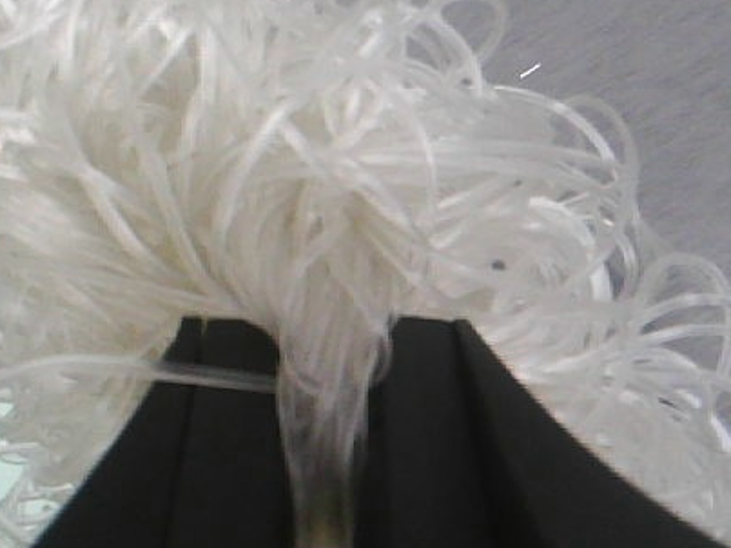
Prompt: Checking: how far is the spot at x=693, y=115 from my camera right now in centimetres? Answer in a sentence.
Response: That's 40.5 cm.

Prompt: Give the 3D distance separating the spot at x=338, y=140 and the spot at x=534, y=332. I need it in centimetres. Tell me briefly.
Response: Best guess: 5.5 cm.

Prompt: Depth reading at the spot at x=604, y=423 in centimetres? Tell me briefly.
Response: Roughly 18.4 cm.

Prompt: Quick one: depth of the spot at x=532, y=307 in centimetres? Tell me briefly.
Response: Approximately 16.1 cm.

Prompt: what is the distance from camera to the spot at x=659, y=126 minus the distance to the spot at x=374, y=234
I need it in centimetres. Tell me briefly.
Response: Around 27.5 cm, I think.

Prompt: Determine whether the spot at x=534, y=332 or the spot at x=338, y=140 is closer to the camera. Tell me briefly.
Response: The spot at x=338, y=140, it seems.

Prompt: Give the 3D distance separating the spot at x=693, y=115 and the spot at x=532, y=307. I need it in centimetres. Answer in a sentence.
Response: My estimate is 28.2 cm.

